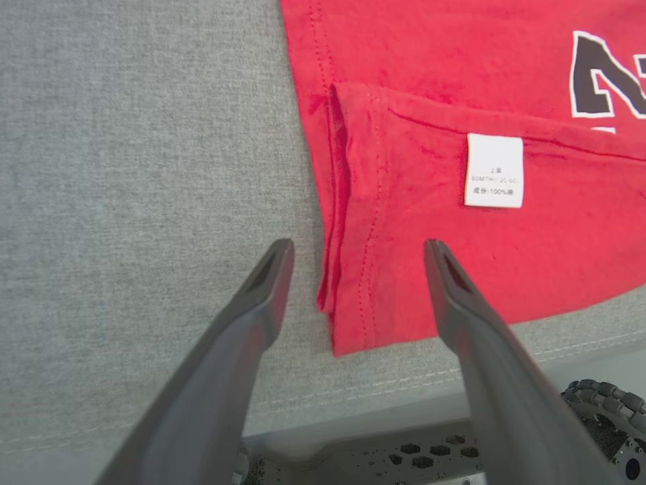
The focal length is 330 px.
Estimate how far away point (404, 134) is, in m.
0.14
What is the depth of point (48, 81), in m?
0.12
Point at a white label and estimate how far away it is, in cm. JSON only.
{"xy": [494, 172], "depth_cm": 14.7}
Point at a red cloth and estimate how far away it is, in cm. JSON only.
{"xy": [422, 71], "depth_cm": 14.8}
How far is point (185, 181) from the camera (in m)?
0.13
